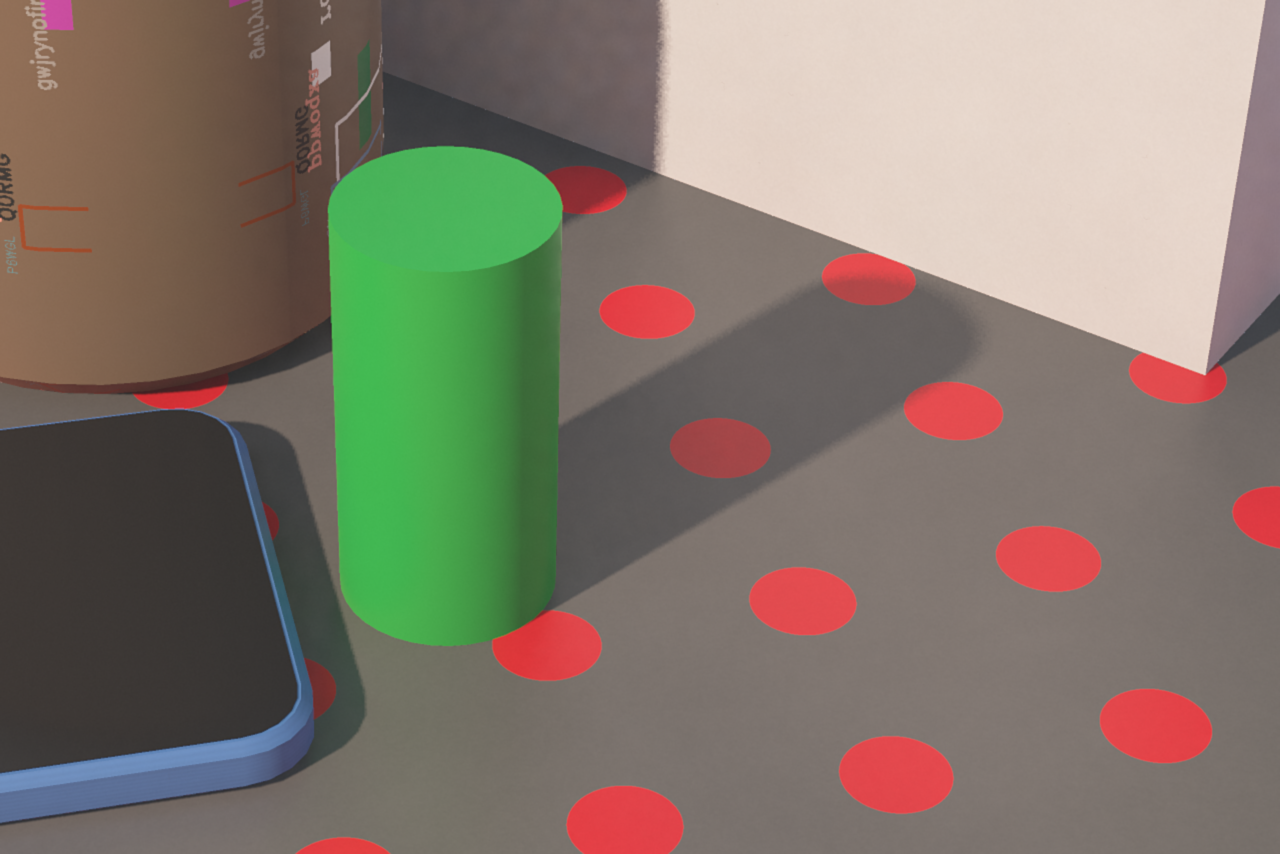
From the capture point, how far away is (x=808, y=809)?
42.7 centimetres

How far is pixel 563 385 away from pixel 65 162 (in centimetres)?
8.5

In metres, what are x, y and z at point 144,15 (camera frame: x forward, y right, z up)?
(0.454, -0.069, 0.057)

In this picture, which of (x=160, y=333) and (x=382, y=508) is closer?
(x=382, y=508)

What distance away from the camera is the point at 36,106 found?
0.460 m

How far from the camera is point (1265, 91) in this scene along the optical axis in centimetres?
48.5

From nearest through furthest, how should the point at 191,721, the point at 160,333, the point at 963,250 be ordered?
1. the point at 191,721
2. the point at 160,333
3. the point at 963,250

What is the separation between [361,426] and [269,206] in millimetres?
61

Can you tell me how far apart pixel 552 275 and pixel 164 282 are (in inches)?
3.12

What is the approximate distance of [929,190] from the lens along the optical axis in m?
0.522

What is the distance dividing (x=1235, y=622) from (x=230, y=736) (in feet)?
0.467

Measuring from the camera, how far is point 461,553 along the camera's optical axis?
44.2 centimetres

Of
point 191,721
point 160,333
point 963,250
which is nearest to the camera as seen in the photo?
point 191,721

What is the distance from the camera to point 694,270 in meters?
0.529

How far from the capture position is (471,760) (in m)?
0.432

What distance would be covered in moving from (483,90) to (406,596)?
144 mm

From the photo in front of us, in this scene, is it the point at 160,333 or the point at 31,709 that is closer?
the point at 31,709

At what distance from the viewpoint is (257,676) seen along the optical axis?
1.418 feet

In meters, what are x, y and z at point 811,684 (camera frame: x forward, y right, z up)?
(0.447, 0.023, -0.035)

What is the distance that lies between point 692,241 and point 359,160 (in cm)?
6.4

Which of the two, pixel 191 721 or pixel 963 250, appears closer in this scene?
pixel 191 721

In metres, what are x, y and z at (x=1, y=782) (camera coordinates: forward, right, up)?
(0.415, -0.081, -0.045)

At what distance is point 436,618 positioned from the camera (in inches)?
17.65
